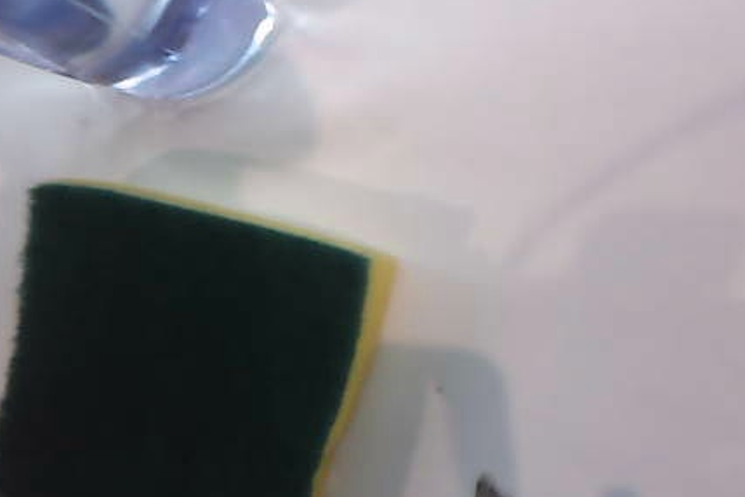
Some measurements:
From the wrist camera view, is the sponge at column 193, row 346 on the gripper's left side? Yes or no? yes
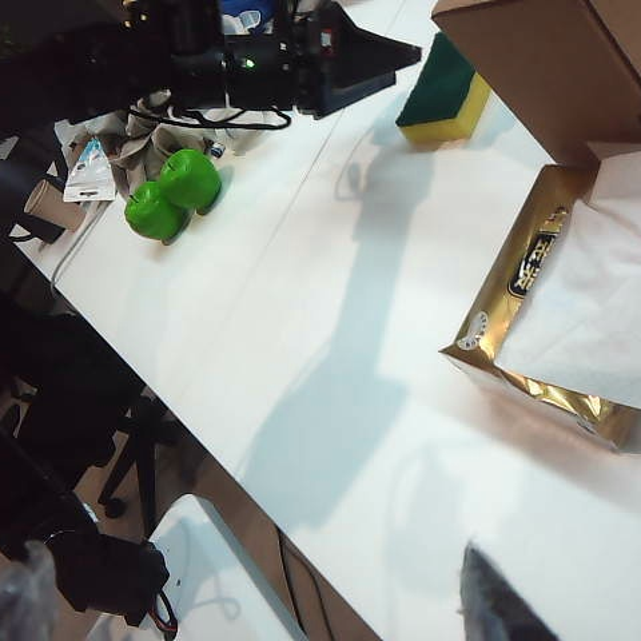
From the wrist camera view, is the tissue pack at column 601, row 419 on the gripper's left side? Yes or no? no
